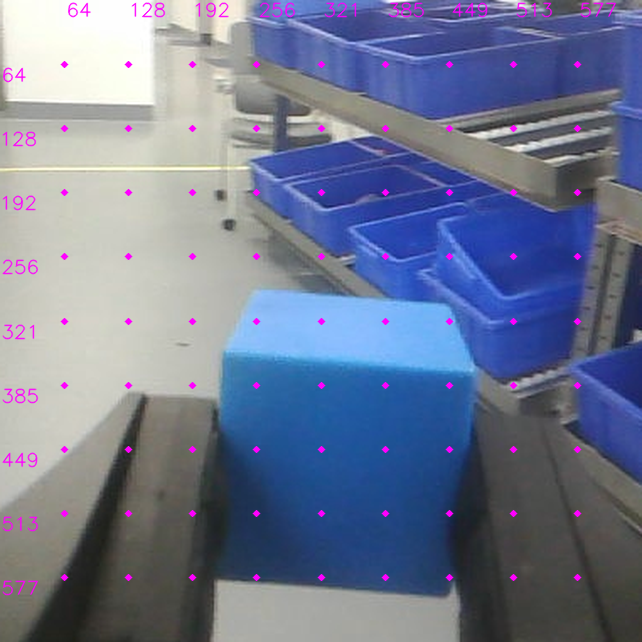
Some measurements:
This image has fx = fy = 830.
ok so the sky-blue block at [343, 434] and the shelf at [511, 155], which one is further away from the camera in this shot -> Farther: the shelf
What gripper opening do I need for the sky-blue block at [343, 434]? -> Around 3.1 cm, I'd say.
